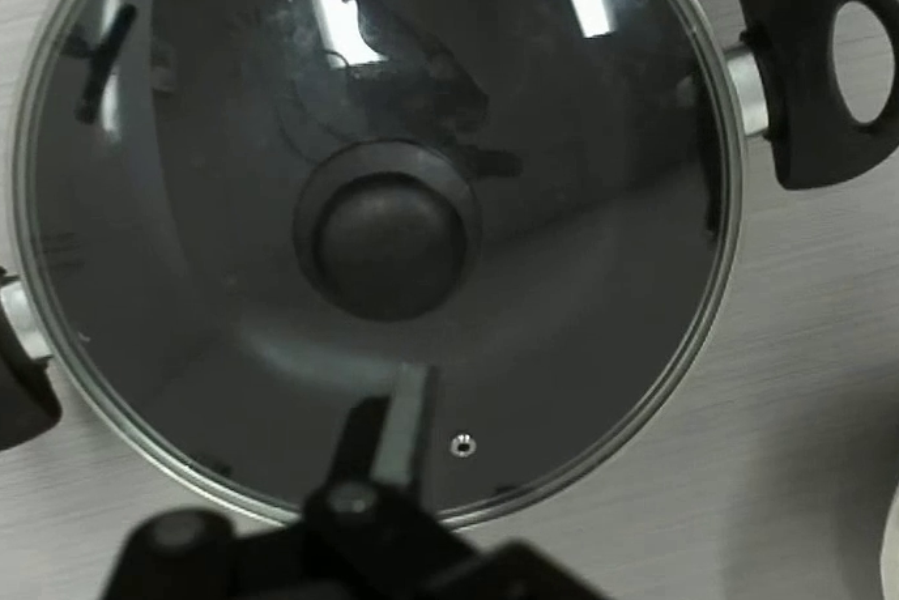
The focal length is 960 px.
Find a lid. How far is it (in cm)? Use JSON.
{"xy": [376, 164], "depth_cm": 27.8}
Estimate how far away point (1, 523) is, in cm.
46.7
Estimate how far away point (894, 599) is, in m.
0.49
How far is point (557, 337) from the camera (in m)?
0.35
